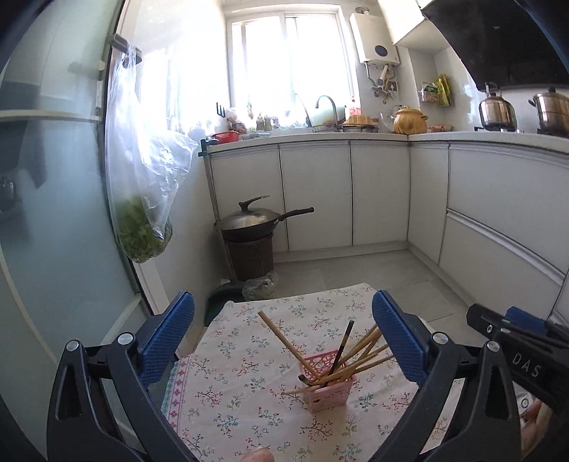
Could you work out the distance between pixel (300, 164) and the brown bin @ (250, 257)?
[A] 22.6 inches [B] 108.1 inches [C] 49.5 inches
A
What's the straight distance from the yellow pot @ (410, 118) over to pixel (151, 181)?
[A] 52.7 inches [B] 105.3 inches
A
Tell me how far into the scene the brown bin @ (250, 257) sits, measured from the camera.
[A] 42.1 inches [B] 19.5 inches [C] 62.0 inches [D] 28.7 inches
A
